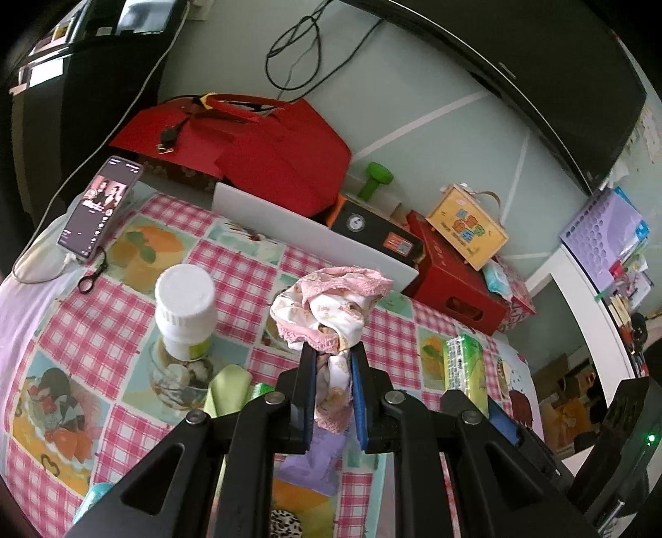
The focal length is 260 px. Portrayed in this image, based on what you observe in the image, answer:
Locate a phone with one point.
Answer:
(101, 206)

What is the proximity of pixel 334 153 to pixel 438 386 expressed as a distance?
493 mm

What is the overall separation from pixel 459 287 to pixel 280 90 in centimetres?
64.9

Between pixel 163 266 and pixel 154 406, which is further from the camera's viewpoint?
pixel 163 266

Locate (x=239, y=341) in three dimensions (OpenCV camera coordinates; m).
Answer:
(-0.102, 0.064, 0.270)

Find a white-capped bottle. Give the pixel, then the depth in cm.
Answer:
[186, 306], 16.5 cm

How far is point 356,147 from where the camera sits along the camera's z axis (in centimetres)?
59.8

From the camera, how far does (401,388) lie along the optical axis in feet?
1.058

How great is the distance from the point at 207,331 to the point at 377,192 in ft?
1.996

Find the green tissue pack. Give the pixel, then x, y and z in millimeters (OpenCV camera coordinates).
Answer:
(464, 366), at (90, 55, 148)

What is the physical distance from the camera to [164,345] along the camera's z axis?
224 millimetres

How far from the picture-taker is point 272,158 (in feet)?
1.174

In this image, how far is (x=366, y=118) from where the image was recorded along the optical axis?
53.9cm

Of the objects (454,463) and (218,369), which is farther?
(218,369)

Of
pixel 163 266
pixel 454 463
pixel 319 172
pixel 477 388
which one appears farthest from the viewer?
pixel 319 172

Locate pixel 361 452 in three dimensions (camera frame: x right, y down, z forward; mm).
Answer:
(36, 190, 242)

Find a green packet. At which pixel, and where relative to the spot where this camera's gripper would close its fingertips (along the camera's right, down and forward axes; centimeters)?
(227, 389), offset (-10.5, 7.3, 10.0)

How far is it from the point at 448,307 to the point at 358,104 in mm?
549

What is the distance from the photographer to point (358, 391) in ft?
0.283

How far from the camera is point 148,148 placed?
347 millimetres

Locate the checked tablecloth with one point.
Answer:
(103, 315)

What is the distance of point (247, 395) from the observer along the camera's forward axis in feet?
0.761
